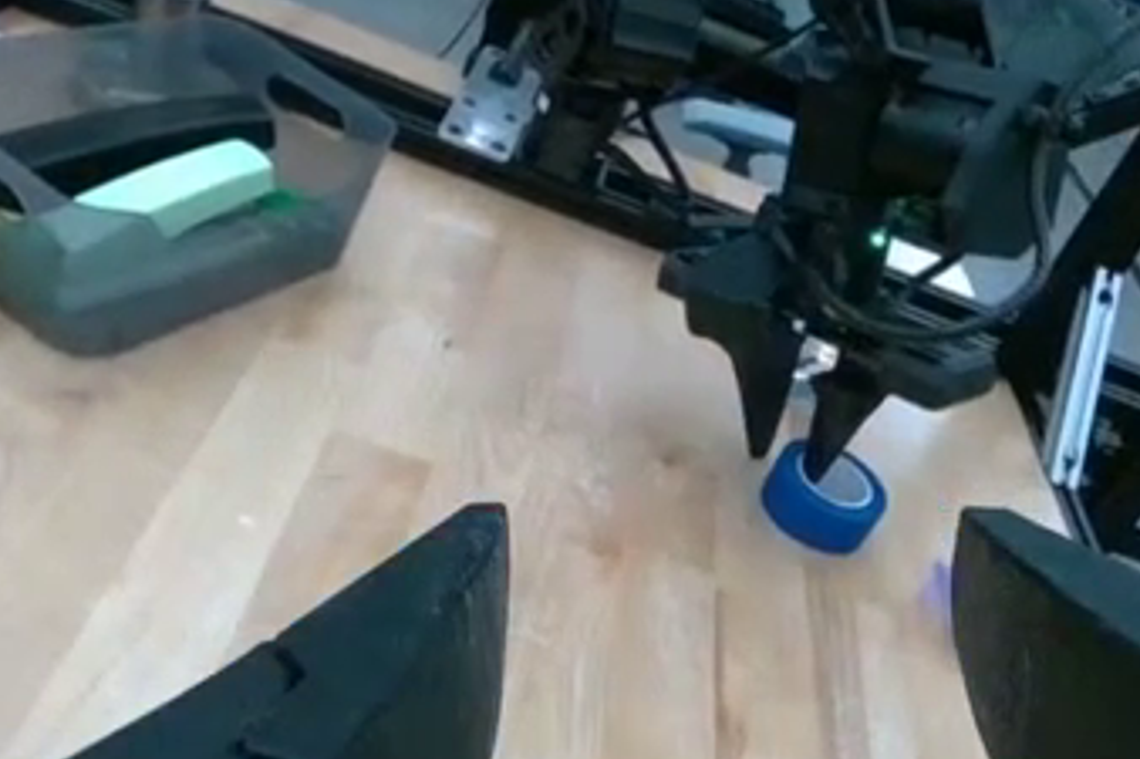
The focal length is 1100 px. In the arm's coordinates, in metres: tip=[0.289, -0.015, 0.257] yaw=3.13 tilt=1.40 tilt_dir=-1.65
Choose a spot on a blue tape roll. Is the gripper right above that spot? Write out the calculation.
Blue tape roll: at (828, 517)
Going straight down, the gripper lands: below the image
Offset right in the image ≈ 0.184 m
Offset up in the image ≈ 0.340 m
Image right, in the arm's axes = (cos(yaw), sin(yaw)) = (cos(3.13), sin(3.13)) = (-1.000, 0.012)
Image up, in the arm's axes = (-sin(yaw), cos(yaw)) = (-0.012, -1.000)
Move = offset right * image right + offset up * image up = 0.184 * (-1.000, 0.012) + 0.340 * (-0.012, -1.000) = (-0.188, -0.338) m
New position = tip + move = (0.289, -0.015) + (-0.188, -0.338) = (0.101, -0.353) m
Distance to move = sqrt((-0.188)^2 + (-0.338)^2) = 0.387 m
Lined up (within 0.02 m)? 0.387 >= 0.02, so no
